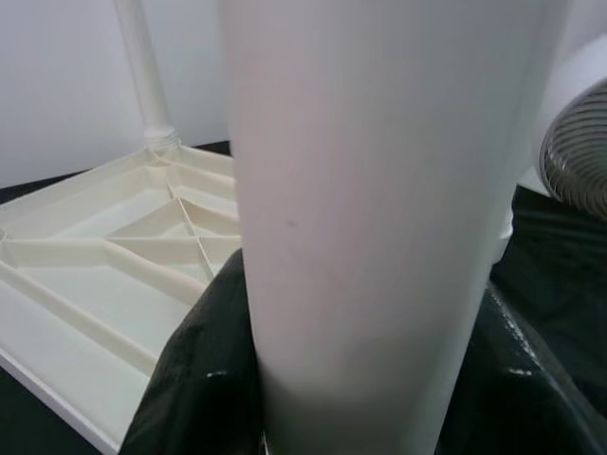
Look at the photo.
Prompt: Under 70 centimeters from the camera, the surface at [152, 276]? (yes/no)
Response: Yes.

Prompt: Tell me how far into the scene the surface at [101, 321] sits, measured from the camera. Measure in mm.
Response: 291 millimeters.

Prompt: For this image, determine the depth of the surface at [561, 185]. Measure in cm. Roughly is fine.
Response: 52 centimeters.

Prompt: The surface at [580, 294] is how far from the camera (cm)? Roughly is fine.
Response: 38 centimeters.

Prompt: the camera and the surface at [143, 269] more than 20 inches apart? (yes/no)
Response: No.

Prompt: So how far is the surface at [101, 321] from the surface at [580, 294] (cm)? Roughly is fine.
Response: 43 centimeters.

